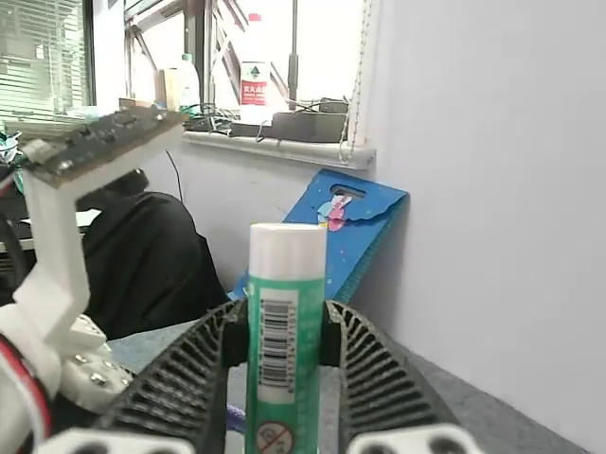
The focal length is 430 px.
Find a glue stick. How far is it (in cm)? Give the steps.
Pixel: (286, 273)
Edges: (249, 338), (319, 340)
Size in the image = sqrt((319 - 249)^2 + (340 - 338)^2) = 70 px
Physical size ≈ 2.0 cm
Distance from the camera = focal length * physical size / size in the image = 430 * 2.0 / 70 = 12.3 cm
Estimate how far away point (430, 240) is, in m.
0.56
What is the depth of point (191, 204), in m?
1.16
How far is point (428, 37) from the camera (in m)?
0.54
